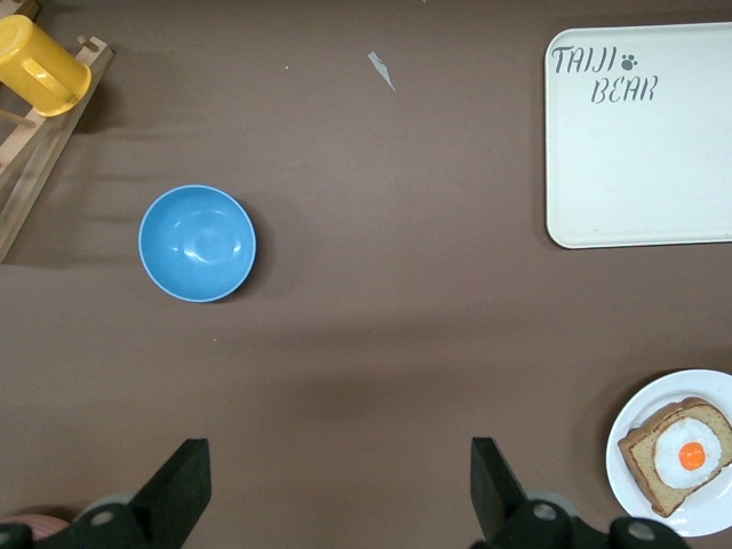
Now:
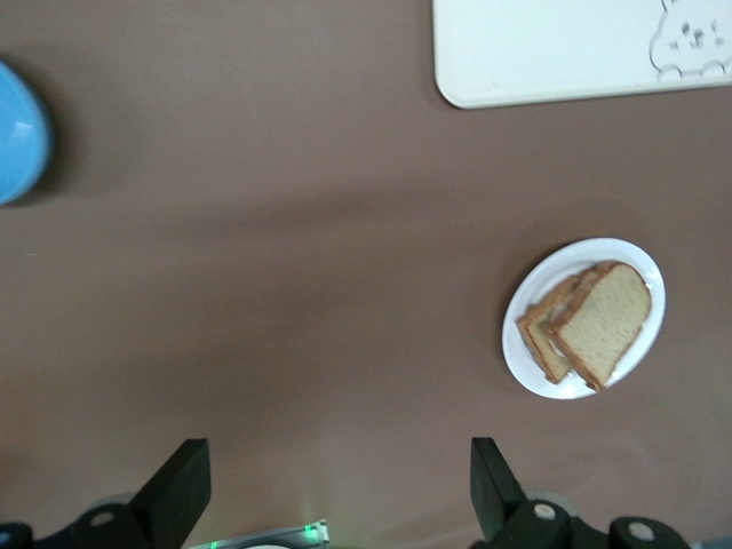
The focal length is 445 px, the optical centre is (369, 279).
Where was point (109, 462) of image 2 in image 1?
[230, 533]
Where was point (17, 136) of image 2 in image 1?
[235, 252]
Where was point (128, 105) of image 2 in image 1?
[308, 234]
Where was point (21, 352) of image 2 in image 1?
[187, 419]
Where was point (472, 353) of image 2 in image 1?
[574, 472]
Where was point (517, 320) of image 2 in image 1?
[620, 443]
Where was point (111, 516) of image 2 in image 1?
on the gripper
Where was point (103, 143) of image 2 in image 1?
[285, 260]
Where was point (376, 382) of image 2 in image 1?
hidden
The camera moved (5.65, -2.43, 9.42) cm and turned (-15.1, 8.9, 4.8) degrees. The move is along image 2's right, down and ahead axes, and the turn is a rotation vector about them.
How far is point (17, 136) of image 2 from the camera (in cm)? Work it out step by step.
Same point in image 1: (235, 252)
Lens distortion: small
Without the rotation = (235, 252) rotated by (15.1, -8.9, -4.8) degrees = (138, 140)
Parallax in x = 138 - 17 = 121 px
Pixels from centre = 138 - 369 = -231 px
Depth = (focal length × move right - pixels from centre × move ahead) / parallax = (445 × 5.65 - (-231) × 9.42) / 121 = (2514.25 - (-2176.02)) / 121 = 4690.27 / 121 = 38.8 cm
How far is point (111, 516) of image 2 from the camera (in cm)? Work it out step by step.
Same point in image 1: it moves with the camera, so can't triangulate
Depth ≈ 10.4 cm
